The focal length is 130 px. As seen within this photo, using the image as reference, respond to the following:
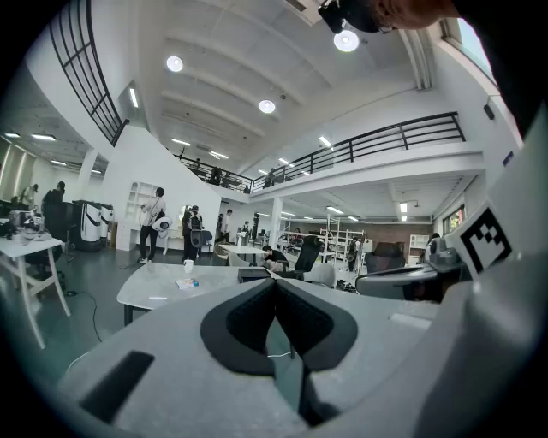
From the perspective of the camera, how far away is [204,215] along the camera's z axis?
4.057m

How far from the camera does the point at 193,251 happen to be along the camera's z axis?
122.19 inches

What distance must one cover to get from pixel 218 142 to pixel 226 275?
27.794 feet

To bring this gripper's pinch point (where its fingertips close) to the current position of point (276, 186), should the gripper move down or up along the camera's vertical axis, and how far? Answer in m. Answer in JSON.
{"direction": "up", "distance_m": 1.162}

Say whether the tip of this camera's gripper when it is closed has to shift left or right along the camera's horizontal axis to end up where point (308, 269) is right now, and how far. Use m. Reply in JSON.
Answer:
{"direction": "right", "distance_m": 0.540}

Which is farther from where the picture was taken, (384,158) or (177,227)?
(177,227)

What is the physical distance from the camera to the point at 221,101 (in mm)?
4419

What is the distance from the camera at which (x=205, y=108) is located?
4.520 meters

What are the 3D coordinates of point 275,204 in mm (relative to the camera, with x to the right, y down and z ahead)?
(39, -449, 4837)

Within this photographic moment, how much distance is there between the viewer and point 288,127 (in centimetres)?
520.3

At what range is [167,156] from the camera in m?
3.204

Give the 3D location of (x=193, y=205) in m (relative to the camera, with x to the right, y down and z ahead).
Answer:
(-2.394, -0.303, 3.494)

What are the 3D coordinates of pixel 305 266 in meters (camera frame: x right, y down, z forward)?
(0.513, 0.840, 2.028)

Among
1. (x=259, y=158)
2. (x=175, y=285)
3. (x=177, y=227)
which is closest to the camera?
(x=175, y=285)

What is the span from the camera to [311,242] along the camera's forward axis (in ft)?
6.904

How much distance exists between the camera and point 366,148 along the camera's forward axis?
2622 mm

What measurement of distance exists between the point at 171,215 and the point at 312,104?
21.175ft

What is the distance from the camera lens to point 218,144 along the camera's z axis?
23.620ft

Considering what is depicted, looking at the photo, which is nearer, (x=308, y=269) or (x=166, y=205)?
(x=308, y=269)

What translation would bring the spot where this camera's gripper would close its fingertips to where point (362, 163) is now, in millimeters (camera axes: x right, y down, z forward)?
(1912, -1189, 2273)

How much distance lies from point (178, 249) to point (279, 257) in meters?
3.279

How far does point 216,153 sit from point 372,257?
964.7 centimetres

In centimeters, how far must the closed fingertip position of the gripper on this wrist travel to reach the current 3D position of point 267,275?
100.3

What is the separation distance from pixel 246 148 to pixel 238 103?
3.141m

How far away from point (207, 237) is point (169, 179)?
222.5cm

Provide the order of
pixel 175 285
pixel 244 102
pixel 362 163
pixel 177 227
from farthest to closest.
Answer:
pixel 244 102 > pixel 177 227 > pixel 362 163 > pixel 175 285
